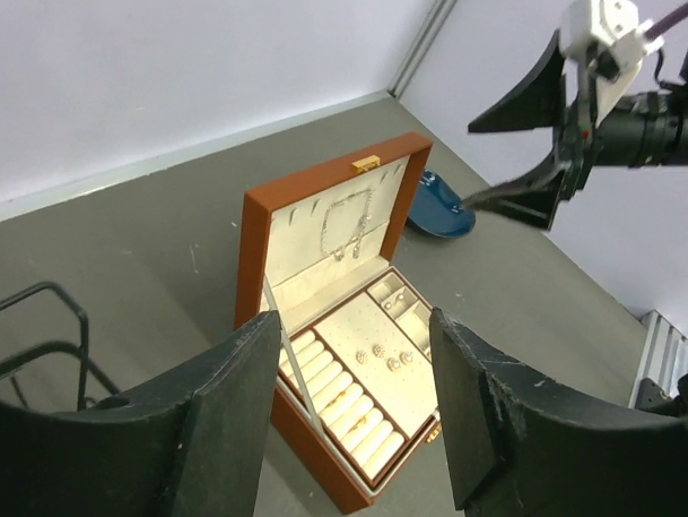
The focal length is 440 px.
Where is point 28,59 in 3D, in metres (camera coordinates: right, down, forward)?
(-0.285, -0.180, 0.401)

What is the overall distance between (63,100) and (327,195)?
0.299 metres

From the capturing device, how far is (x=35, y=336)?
406 mm

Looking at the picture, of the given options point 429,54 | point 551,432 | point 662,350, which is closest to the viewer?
point 551,432

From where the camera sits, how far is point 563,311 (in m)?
0.764

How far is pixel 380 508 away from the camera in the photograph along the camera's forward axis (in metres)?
0.441

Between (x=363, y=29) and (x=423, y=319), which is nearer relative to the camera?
(x=423, y=319)

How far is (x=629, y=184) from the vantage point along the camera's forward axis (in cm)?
81.8

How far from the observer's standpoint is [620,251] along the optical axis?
880 millimetres

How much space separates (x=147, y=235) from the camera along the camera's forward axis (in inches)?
20.41

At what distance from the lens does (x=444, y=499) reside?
46.9 centimetres

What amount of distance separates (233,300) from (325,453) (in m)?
0.206

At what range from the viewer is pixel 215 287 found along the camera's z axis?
0.514 meters

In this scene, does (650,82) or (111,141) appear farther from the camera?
(650,82)

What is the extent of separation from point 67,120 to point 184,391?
1.653 ft

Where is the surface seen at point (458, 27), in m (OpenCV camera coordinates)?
(0.231, -0.467, 0.890)

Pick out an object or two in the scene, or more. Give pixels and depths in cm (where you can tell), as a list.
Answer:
- thin silvery necklace [347,227]
- blue leaf-shaped dish [441,213]: 76.4 cm

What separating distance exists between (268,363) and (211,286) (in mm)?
405
